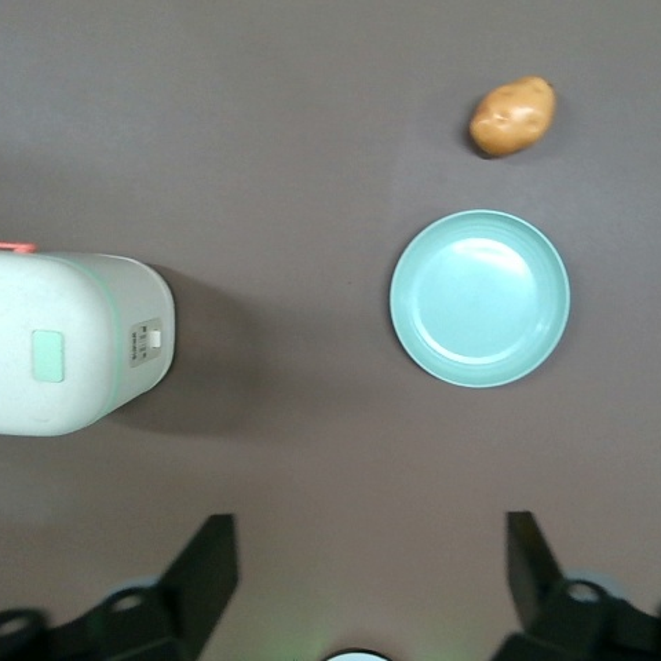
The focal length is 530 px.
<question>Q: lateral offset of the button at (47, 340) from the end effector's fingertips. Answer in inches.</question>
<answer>11.7 to the left</answer>
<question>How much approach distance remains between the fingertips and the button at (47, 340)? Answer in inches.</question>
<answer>11.4</answer>
